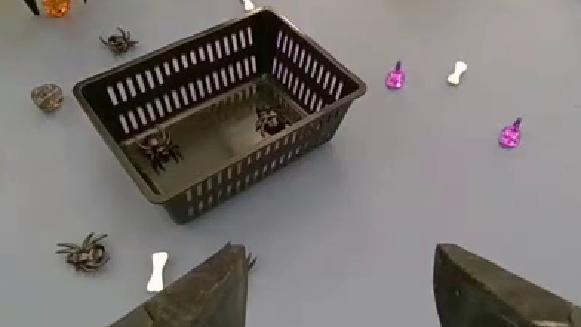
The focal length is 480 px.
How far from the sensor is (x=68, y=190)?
1.055 ft

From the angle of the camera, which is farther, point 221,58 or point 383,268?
point 221,58

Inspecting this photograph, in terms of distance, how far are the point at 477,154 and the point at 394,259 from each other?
112mm

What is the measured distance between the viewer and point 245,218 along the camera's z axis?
312mm

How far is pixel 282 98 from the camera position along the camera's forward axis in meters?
0.376

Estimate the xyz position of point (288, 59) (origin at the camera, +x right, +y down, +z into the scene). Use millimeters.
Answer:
(-1, -76, 361)

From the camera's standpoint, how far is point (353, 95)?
12.10 inches

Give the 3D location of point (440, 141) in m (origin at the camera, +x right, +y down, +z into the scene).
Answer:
(0.111, -0.016, 0.358)

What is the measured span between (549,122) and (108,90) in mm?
323

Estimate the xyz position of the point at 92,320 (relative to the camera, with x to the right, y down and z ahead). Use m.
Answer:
(-0.110, 0.087, 0.266)

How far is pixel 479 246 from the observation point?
0.304 metres

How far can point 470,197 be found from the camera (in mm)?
327

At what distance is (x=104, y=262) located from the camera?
289 mm

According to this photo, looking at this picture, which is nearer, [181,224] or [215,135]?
[181,224]

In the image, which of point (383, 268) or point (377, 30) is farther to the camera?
point (377, 30)

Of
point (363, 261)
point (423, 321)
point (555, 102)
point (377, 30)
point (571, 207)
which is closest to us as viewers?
point (423, 321)

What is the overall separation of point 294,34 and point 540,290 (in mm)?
296

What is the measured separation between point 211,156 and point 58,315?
139mm

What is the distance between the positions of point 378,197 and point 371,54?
0.492 feet

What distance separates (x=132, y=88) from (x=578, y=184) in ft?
1.031

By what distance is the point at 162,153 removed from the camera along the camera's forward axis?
1.112 feet

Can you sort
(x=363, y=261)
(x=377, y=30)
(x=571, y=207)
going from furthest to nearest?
(x=377, y=30) → (x=571, y=207) → (x=363, y=261)

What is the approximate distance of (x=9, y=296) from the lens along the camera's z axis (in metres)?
0.274
